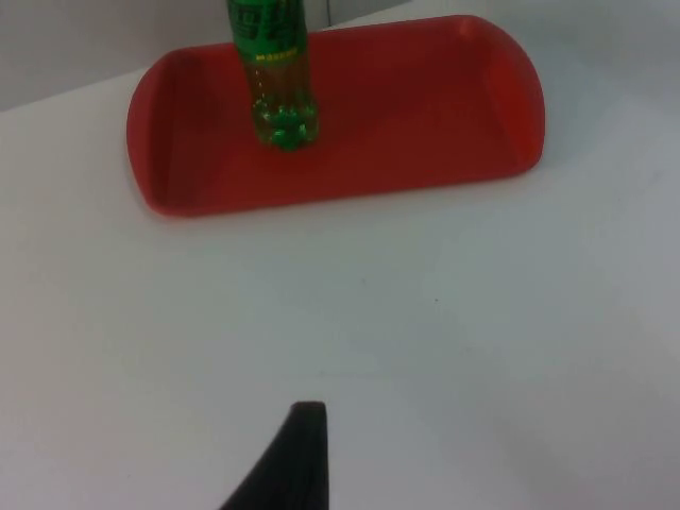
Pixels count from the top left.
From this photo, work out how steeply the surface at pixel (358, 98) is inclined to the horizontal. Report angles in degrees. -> 0
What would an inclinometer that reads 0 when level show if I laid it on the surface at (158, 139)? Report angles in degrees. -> 62
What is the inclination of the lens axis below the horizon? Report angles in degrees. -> 49
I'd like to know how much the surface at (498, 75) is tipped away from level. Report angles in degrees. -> 45
